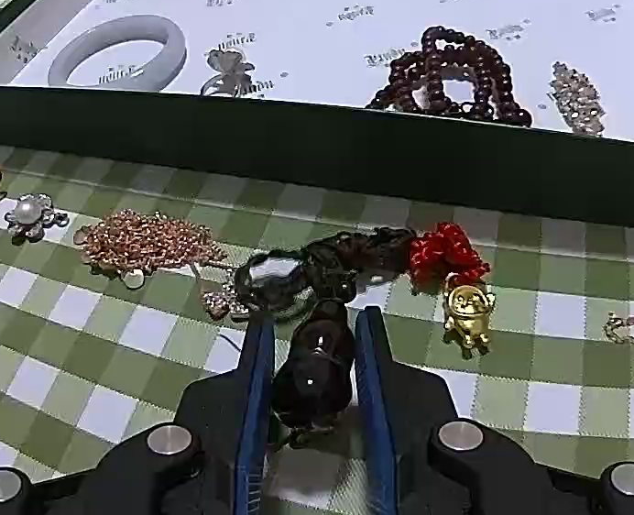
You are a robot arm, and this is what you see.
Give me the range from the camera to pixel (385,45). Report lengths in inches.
9
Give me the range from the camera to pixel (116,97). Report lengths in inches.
7
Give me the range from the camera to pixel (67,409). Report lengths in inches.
6
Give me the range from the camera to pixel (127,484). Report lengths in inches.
3
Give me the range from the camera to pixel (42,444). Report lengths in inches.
6
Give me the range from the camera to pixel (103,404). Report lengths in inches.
6
